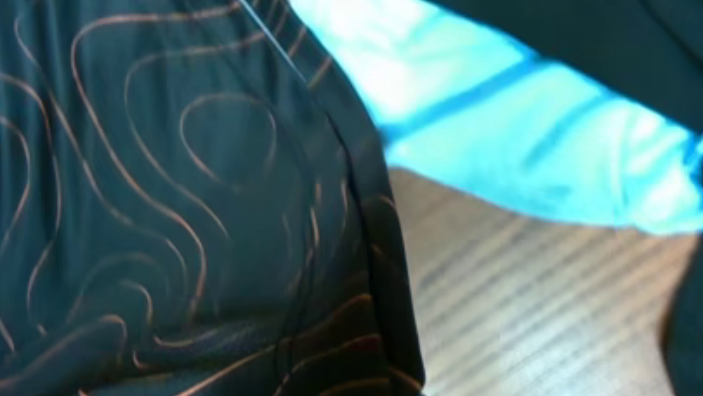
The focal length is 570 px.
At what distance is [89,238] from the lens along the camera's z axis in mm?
260

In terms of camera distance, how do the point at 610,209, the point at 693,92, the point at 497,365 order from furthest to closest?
1. the point at 497,365
2. the point at 610,209
3. the point at 693,92

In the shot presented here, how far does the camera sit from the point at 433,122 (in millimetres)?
243

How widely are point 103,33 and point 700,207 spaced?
0.267 meters

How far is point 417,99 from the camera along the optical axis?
0.789ft

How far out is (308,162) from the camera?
9.70 inches

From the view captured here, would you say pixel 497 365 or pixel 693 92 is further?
pixel 497 365

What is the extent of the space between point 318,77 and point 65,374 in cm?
18.4

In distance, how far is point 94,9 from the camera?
241mm

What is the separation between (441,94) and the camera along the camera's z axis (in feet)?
0.783

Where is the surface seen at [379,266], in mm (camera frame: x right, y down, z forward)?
(13, 31, 251)

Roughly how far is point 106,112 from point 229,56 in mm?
59

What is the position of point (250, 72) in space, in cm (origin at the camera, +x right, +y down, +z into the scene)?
(-4.2, -5.3, 24.2)

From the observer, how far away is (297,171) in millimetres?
247

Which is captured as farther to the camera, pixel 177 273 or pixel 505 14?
pixel 177 273

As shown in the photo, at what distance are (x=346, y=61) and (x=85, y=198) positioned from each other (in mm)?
130

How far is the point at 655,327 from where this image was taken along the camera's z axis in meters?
0.256

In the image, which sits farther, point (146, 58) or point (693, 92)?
point (146, 58)

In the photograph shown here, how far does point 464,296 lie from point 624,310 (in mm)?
76

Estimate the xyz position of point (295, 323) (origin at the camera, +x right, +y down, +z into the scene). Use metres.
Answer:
(-0.025, 0.057, 0.257)

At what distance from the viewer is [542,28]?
0.219m

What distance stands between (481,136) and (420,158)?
0.092ft

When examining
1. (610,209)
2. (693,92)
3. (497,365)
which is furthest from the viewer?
(497,365)
